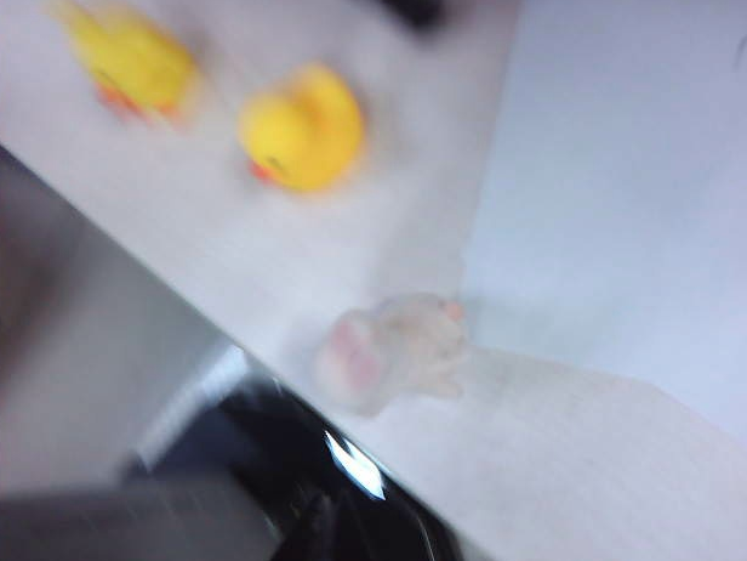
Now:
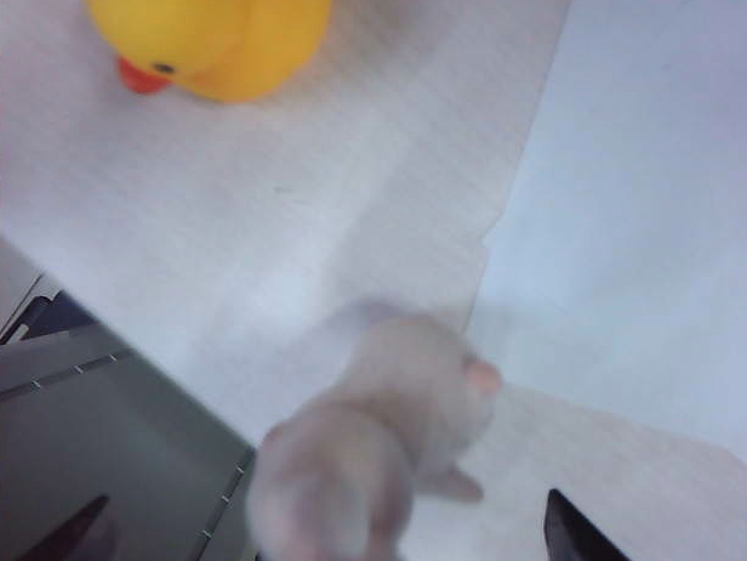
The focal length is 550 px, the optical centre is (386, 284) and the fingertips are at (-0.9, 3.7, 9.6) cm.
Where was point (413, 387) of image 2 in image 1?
[409, 314]
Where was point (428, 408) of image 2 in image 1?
[418, 323]
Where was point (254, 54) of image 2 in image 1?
[319, 155]
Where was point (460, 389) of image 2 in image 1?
[438, 316]
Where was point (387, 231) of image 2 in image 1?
[399, 258]
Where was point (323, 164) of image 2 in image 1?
[361, 224]
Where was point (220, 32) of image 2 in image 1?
[301, 140]
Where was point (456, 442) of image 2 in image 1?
[439, 351]
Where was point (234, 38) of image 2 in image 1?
[307, 143]
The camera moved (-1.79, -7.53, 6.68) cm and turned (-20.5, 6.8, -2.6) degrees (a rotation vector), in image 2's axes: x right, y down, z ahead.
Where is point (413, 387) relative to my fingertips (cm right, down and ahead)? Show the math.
In image 1: (409, 314)
Lens distortion: small
With the camera's turn undone = (409, 314) rotated by (20.5, -6.8, 2.6) degrees = (346, 111)
Shift in y = 111 - 387 = -276 px
Pixels from centre = 111 - 284 = -173 px
Depth = (focal length · move down - pixels from centre · move ahead) / shift = (550 · (-7.53) - (-173) · 6.68) / (-276) = (-4141.5 - (-1155.64)) / (-276) = -2985.86 / (-276) = 10.8 cm
Right of the camera = (x - centre x) · depth / focal length = (413 - 386) · 10.8 / 550 = 0.5 cm
Down from the camera = (y - centre y) · depth / focal length = (387 - 284) · 10.8 / 550 = 2.0 cm
Offset = (right, down, depth) - fingertips = (0.5, 2.0, 10.8) - (-0.9, 3.7, 9.6) = (1.4, -1.7, 1.2) cm
Between the fingers? no
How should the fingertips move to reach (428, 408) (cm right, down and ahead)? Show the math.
In image 1: (418, 323)
Lens distortion: small
With the camera's turn undone = (418, 323) rotated by (20.5, -6.8, 2.6) degrees = (355, 121)
Shift in y = 121 - 408 = -287 px
Pixels from centre = 121 - 284 = -163 px
Depth = (focal length · move down - pixels from centre · move ahead) / shift = (550 · (-7.53) - (-163) · 6.68) / (-287) = (-4141.5 - (-1088.84)) / (-287) = -3052.66 / (-287) = 10.6 cm
Right of the camera = (x - centre x) · depth / focal length = (428 - 386) · 10.6 / 550 = 0.8 cm
Down from the camera = (y - centre y) · depth / focal length = (408 - 284) · 10.6 / 550 = 2.4 cm
Offset = (right, down, depth) - fingertips = (0.8, 2.4, 10.6) - (-0.9, 3.7, 9.6) = (1.7, -1.3, 1.0) cm
Between the fingers? no
